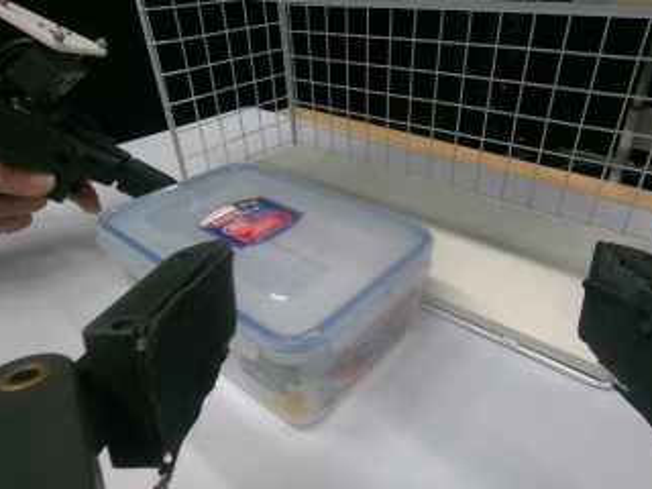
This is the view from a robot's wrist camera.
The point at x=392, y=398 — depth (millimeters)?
Close to 243 millimeters.

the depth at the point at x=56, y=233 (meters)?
Estimated at 0.419 meters.

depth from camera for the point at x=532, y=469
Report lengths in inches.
It's 7.9 inches away.

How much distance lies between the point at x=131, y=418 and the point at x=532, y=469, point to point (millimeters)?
Approximately 202 millimeters.

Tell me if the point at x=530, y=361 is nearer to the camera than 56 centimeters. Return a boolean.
True

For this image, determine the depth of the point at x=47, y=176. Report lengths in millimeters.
Roughly 312 millimeters from the viewpoint.

